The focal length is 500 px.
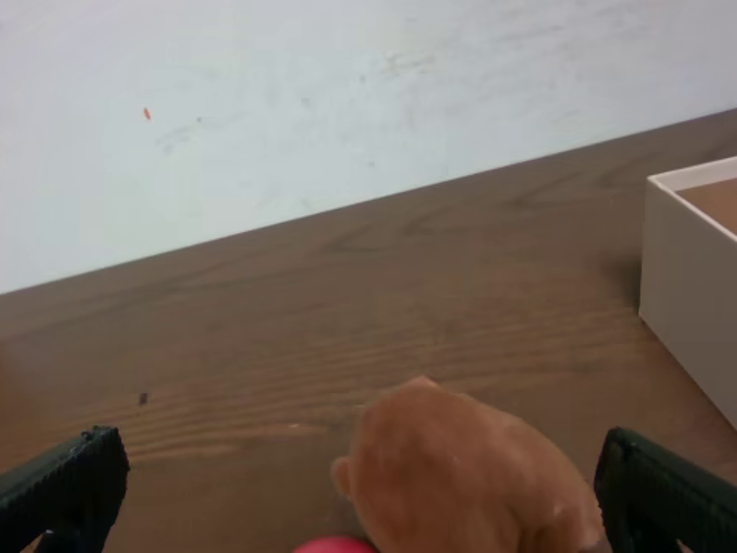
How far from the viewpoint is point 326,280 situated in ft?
1.579

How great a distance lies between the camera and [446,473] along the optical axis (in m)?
0.184

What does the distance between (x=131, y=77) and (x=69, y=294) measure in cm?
26.7

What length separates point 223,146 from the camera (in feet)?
1.849

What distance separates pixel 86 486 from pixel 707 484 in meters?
0.096

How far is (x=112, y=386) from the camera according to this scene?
0.415 m

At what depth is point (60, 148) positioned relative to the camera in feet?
1.799

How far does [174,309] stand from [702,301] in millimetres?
441

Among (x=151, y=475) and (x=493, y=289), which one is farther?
(x=493, y=289)

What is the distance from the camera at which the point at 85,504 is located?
0.082 metres

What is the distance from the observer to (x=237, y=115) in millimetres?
547

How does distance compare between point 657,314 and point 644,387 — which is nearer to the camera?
point 644,387

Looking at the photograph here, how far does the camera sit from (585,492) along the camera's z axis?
0.205 meters

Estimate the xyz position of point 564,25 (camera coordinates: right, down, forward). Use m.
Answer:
(0.206, -0.265, 0.528)

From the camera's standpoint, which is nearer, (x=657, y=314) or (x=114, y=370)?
(x=657, y=314)

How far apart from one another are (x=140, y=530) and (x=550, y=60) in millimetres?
570

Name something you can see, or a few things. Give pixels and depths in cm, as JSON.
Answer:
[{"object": "plush", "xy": [464, 476], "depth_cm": 18.2}]

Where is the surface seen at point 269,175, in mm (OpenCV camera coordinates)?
(-117, -119, 586)
